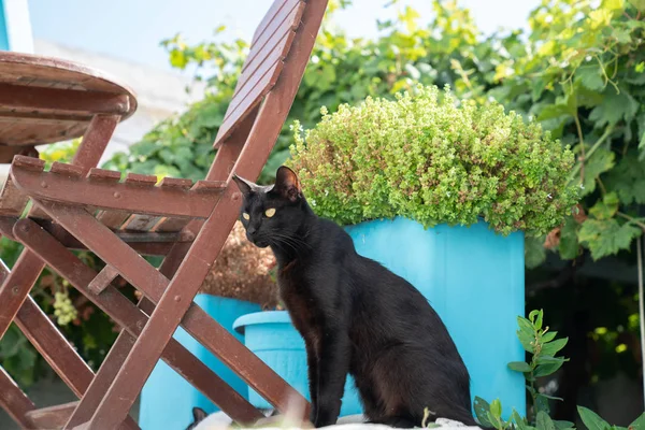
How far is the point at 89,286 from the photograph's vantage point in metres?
2.12

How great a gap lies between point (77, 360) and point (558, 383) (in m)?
2.79

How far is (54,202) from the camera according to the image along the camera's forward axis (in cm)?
178

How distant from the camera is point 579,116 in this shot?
3.19 metres

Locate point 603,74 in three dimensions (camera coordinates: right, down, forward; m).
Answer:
(1.02, -0.51, 2.85)

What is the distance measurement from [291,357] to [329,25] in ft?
7.38

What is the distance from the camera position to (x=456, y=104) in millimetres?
3570

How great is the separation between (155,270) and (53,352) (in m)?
0.75

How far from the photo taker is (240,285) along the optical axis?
2.88m

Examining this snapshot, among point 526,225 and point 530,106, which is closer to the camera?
point 526,225

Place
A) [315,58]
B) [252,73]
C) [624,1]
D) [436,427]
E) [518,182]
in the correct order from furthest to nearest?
1. [315,58]
2. [624,1]
3. [252,73]
4. [518,182]
5. [436,427]

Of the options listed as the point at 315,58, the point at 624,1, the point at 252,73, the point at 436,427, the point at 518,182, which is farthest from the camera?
the point at 315,58

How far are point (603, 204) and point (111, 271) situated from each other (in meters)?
1.90

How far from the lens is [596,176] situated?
2994mm

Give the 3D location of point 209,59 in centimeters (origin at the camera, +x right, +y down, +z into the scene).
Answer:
(-63, -86, 436)

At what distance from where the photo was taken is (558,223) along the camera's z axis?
214 centimetres

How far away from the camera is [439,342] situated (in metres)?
1.87

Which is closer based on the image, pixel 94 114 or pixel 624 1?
pixel 94 114

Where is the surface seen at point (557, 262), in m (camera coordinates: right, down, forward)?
(1.21, 0.25, 4.06)

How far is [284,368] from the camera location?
2344 millimetres

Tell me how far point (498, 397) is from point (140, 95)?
4.44m

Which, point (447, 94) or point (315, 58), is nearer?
point (447, 94)

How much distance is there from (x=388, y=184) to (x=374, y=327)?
1.24 feet
